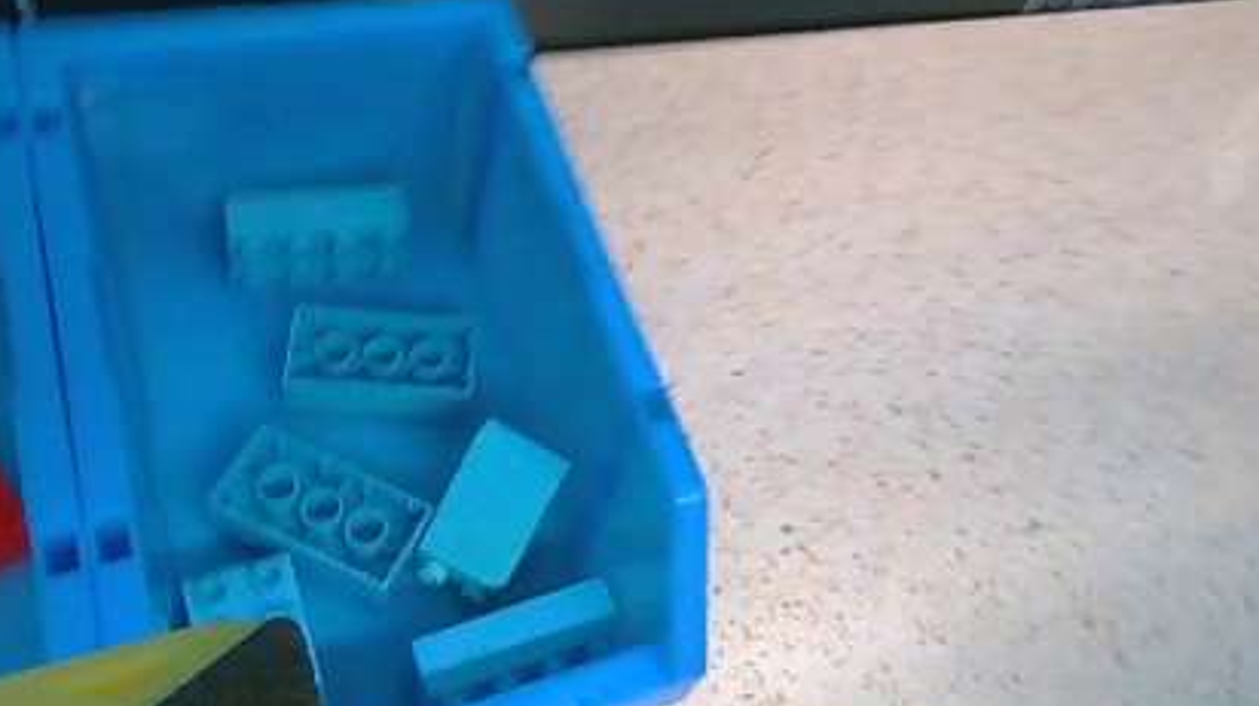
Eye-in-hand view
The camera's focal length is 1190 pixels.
**Question:** What's the actual width across the light blue brick seen at column 508, row 481?
**Answer:** Something like 3.0 centimeters.

**Question:** How long is the light blue brick seen at column 508, row 481, measured along its longest visible side?
**Answer:** Roughly 5.3 centimeters.

**Question:** From where this photo was taken, how far away is the blue bin seen at column 169, row 114?
**Answer:** 39.2 centimeters, roughly.

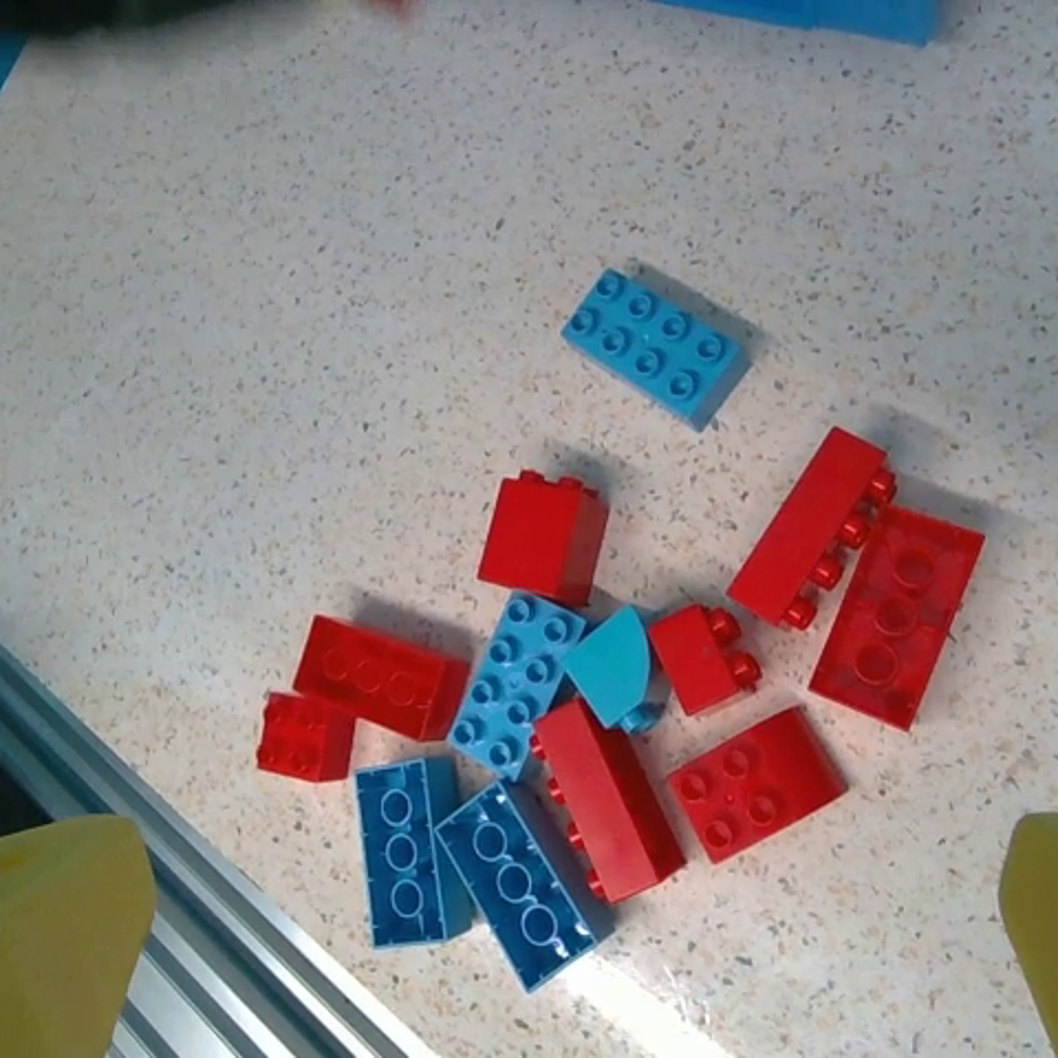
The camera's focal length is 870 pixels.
**Question:** What's the actual width across the eight-stud blue brick seen at column 629, row 329?
**Answer:** Something like 3.1 centimeters.

**Question:** How long is the eight-stud blue brick seen at column 629, row 329, measured along its longest visible side?
**Answer:** Roughly 6.5 centimeters.

**Question:** From where this photo was taken, how far away is the lt-blue brick seen at column 521, row 871?
**Answer:** 30.3 centimeters, roughly.

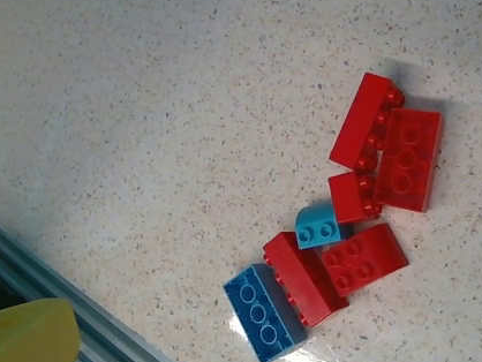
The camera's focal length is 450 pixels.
**Question:** What's the actual width across the red lego seen at column 378, row 96?
**Answer:** Something like 2.9 centimeters.

**Question:** How long is the red lego seen at column 378, row 96, measured along its longest visible side?
**Answer:** Roughly 6.3 centimeters.

**Question:** From where this photo was taken, how far away is the eight-stud blue brick seen at column 268, row 318?
**Answer:** 31.9 centimeters, roughly.

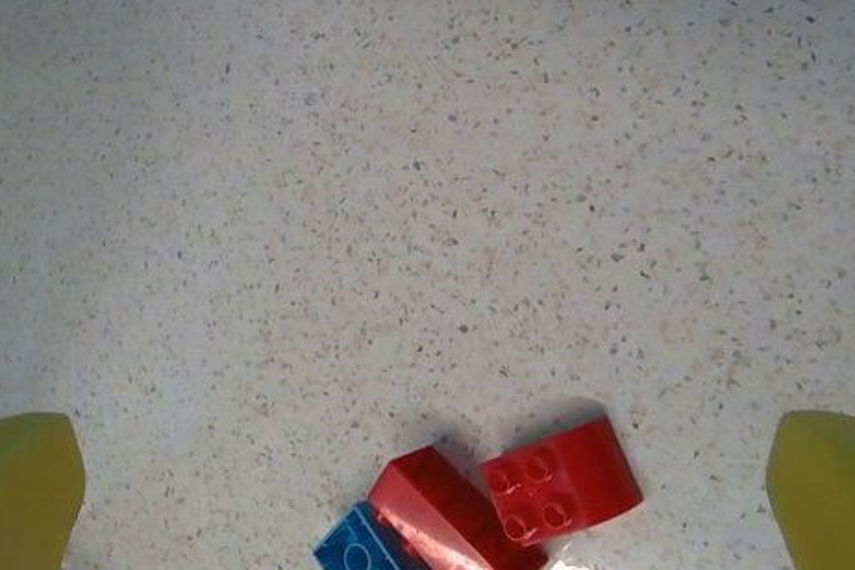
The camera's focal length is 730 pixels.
**Question:** From where this photo was taken, how far away is the red lego seen at column 563, row 485?
**Answer:** 25.3 centimeters, roughly.

